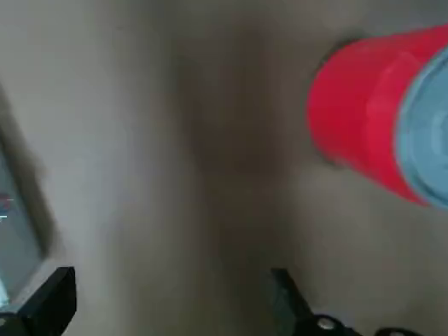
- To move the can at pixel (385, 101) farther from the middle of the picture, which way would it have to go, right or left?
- right
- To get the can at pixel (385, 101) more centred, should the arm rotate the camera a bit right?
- yes
